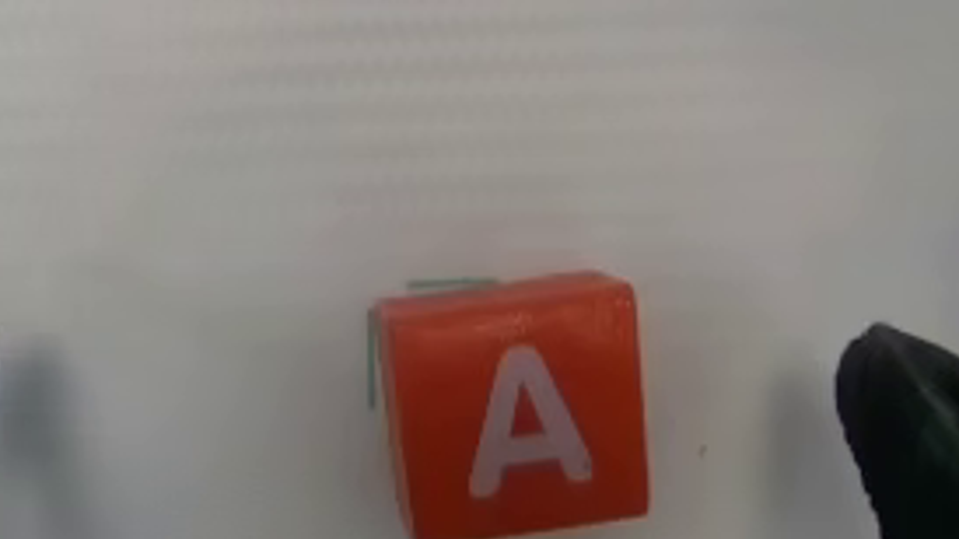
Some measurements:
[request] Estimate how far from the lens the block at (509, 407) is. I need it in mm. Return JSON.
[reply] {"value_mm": 135}
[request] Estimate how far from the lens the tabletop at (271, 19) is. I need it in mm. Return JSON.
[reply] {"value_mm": 138}
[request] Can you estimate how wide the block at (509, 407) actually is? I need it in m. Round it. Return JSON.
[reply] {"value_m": 0.03}
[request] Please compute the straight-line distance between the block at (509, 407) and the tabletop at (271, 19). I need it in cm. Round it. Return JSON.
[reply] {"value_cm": 6}
